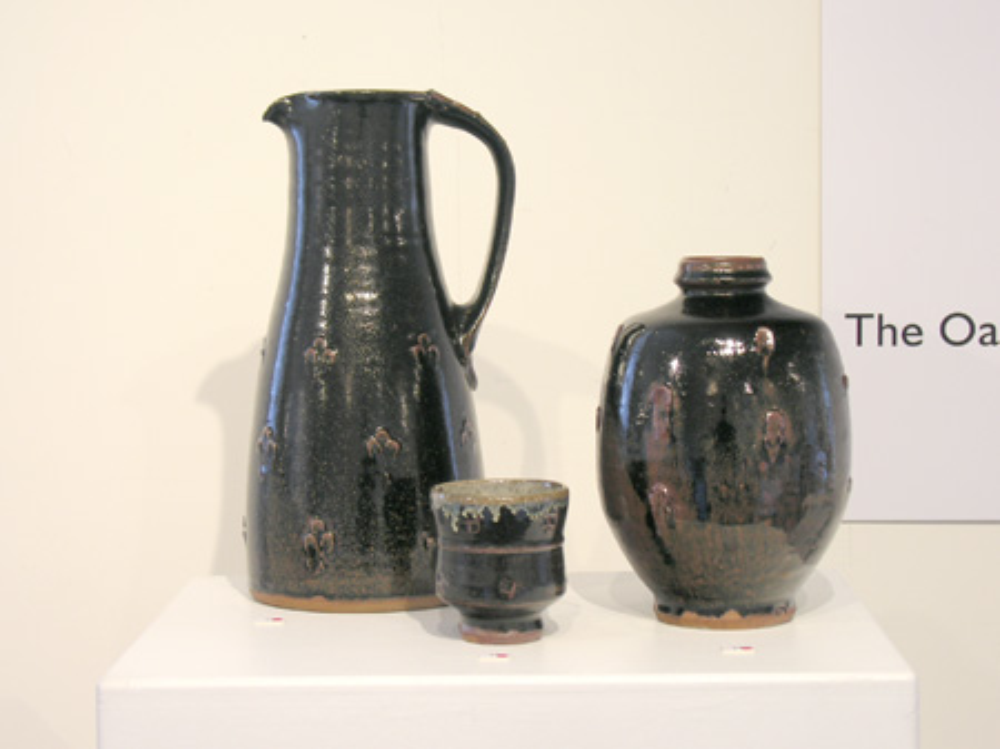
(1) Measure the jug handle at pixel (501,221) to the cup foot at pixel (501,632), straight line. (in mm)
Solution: Around 292 mm
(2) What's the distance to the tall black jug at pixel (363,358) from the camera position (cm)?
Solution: Around 144.2 cm
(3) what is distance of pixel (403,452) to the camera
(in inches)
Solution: Around 56.7 in
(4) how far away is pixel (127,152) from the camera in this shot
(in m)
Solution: Around 1.767 m
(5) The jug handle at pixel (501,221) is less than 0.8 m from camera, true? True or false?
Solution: False
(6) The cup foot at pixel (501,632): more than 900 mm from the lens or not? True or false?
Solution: True
